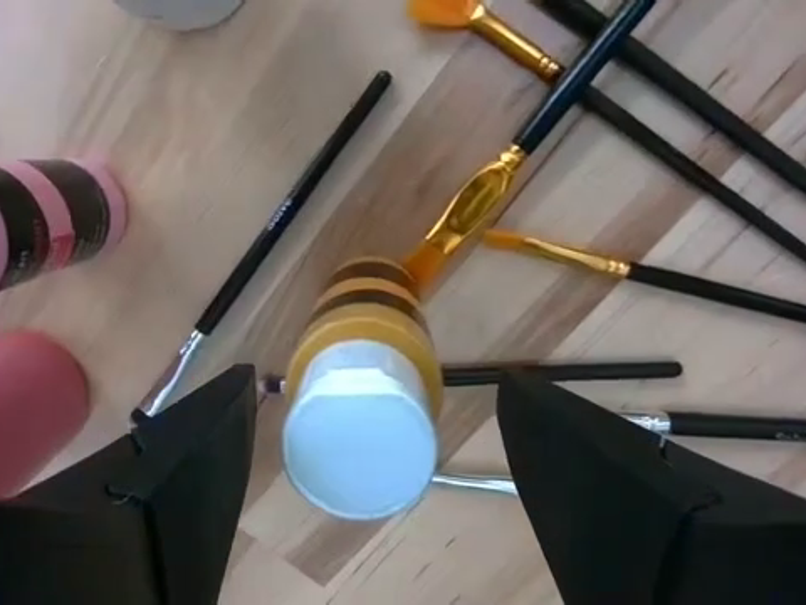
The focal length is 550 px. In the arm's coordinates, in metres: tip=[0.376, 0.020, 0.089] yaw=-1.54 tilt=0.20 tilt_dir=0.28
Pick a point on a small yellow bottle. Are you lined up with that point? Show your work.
Small yellow bottle: at (360, 395)
Spot straight below the gripper: (379, 401)
Gap right in the image ≈ -0.004 m
Gap up in the image ≈ 0.007 m
Image right, in the arm's axes = (cos(yaw), sin(yaw)) = (cos(-1.54), sin(-1.54)) = (0.031, -1.000)
Image up, in the arm's axes = (-sin(yaw), cos(yaw)) = (1.000, 0.031)
Move = gap right · image right + gap up · image up = -0.004 · (0.031, -1.000) + 0.007 · (1.000, 0.031) = (0.007, 0.004) m
New position = tip + move = (0.376, 0.020) + (0.007, 0.004) = (0.383, 0.024) m
Distance to move = √(0.007² + 0.004²) = 0.008 m
Lined up (within 0.02 m)? 0.008 < 0.02, so yes
